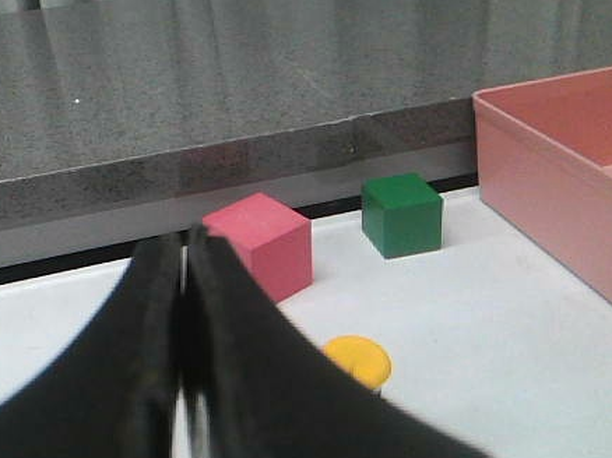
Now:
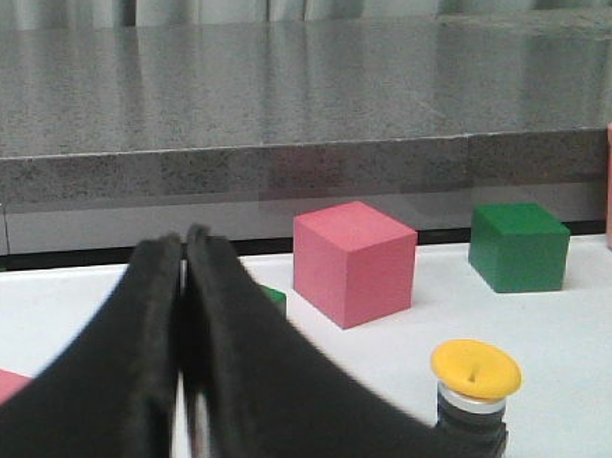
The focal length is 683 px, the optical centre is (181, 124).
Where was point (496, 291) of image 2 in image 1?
[385, 257]
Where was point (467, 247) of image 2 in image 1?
[360, 216]
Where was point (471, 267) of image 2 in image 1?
[364, 235]
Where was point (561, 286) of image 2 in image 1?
[439, 246]
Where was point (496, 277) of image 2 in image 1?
[384, 244]
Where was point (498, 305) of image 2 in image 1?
[386, 271]
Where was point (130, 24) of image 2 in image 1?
[35, 7]
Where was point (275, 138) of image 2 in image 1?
[181, 141]
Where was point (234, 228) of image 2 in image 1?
[151, 226]
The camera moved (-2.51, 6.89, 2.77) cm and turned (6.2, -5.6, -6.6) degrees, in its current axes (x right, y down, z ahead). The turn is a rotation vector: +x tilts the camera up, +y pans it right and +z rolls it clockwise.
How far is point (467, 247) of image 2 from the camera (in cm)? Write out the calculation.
Match in image 1: (360, 216)
Lens distortion: small
Without the rotation = (360, 216) rotated by (-6.2, 5.6, 6.6) degrees = (421, 322)
Parallax in y = 322 - 247 = 75 px
Pixels from centre = 322 - 124 = 198 px
Depth = (focal length · move down - pixels from centre · move ahead) / parallax = (683 · 6.89 - 198 · 2.77) / 75 = (4705.87 - 548.46) / 75 = 4157.41 / 75 = 55.4 cm
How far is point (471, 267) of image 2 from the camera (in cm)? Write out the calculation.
Match in image 1: (364, 235)
Lens distortion: small
Without the rotation = (364, 235) rotated by (-6.2, 5.6, 6.6) degrees = (424, 343)
Parallax in y = 343 - 267 = 76 px
Pixels from centre = 343 - 124 = 219 px
Depth = (focal length · move down - pixels from centre · move ahead) / parallax = (683 · 6.89 - 219 · 2.77) / 76 = (4705.87 - 606.63) / 76 = 4099.24 / 76 = 53.9 cm
